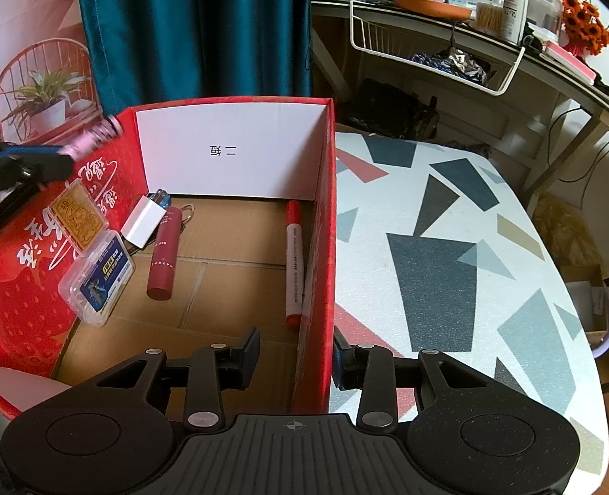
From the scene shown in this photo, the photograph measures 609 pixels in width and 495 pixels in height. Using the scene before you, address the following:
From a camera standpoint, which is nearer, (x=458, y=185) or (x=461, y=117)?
(x=458, y=185)

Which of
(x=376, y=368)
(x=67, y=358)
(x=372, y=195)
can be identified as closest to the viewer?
(x=376, y=368)

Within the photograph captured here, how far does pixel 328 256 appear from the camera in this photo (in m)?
0.120

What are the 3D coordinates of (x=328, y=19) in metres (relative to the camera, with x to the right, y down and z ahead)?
(0.090, -0.787, 0.799)

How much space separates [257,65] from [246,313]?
521mm

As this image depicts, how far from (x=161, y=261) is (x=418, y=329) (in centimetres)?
24.3

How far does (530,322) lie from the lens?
25.0 centimetres

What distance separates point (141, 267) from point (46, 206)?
122 mm

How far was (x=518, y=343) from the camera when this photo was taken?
0.765ft

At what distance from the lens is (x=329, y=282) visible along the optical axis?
0.370 feet

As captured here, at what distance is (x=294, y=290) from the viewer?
24.5 centimetres

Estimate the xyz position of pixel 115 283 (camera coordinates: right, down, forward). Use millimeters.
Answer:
(-172, 31, 231)

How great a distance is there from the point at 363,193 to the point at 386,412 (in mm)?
353

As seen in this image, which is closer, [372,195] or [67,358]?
[67,358]

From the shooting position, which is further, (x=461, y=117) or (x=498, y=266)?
(x=461, y=117)

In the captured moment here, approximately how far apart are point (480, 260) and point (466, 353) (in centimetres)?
13.3

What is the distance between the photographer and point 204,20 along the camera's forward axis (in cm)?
42.1

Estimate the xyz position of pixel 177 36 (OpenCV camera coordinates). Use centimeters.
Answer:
(-21.7, -37.7, 38.8)

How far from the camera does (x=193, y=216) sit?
1.064 feet

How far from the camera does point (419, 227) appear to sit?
0.346m

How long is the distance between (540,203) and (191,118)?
102.2 cm

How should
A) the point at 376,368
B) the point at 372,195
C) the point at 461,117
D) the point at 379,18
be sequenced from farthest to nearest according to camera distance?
the point at 461,117 > the point at 379,18 > the point at 372,195 > the point at 376,368

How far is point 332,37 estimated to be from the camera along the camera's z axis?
2.778 feet
